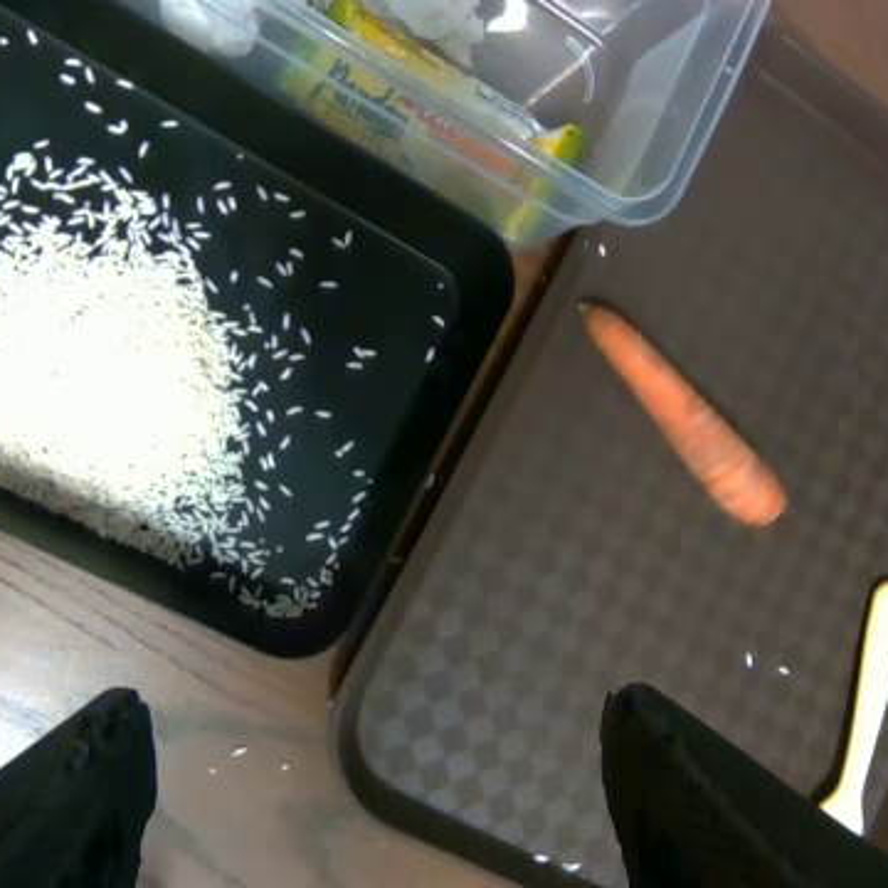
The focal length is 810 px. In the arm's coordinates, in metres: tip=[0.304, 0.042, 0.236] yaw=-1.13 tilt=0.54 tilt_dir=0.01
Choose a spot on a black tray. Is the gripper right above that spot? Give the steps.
Black tray: pixel (854, 297)
Going straight down, the gripper lands at: (225, 541)
Gap right in the image: about 0.310 m
Gap up in the image: about 0.119 m
Image right, in the arm's axes = (cos(yaw), sin(yaw)) = (cos(-1.13), sin(-1.13)) = (0.427, -0.904)
Image up, in the arm's axes = (-sin(yaw), cos(yaw)) = (0.904, 0.427)
Move = gap right * image right + gap up * image up = 0.310 * (0.427, -0.904) + 0.119 * (0.904, 0.427) = (0.240, -0.229) m
Target = tip + move = (0.304, 0.042) + (0.240, -0.229) = (0.544, -0.187) m
Distance to move = sqrt(0.240^2 + (-0.229)^2) = 0.332 m
Lined up (within 0.02 m)? 0.332 >= 0.02, so no
